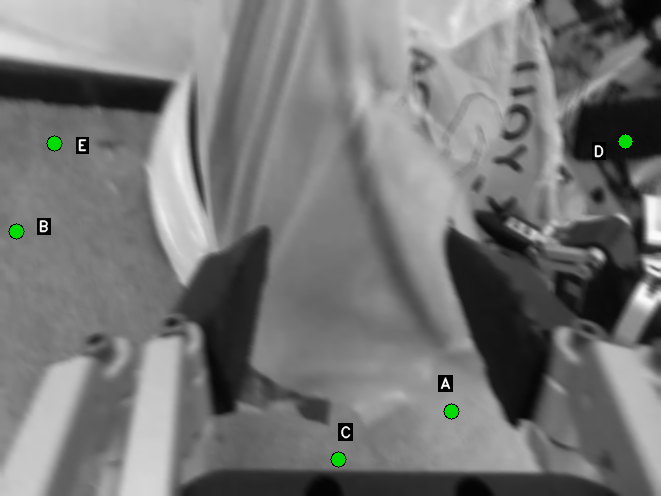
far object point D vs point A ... point D
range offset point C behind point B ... 0.116 m
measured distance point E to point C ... 0.517 m
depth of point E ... 0.440 m
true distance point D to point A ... 1.470 m
